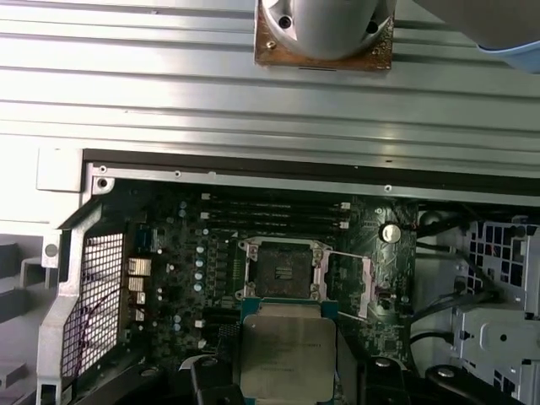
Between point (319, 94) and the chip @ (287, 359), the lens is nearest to the chip @ (287, 359).
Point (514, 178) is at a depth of 21.6 cm.
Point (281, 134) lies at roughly 39.1 cm from the camera.
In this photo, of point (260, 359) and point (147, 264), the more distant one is point (147, 264).
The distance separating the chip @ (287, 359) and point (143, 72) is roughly 36.8 cm.
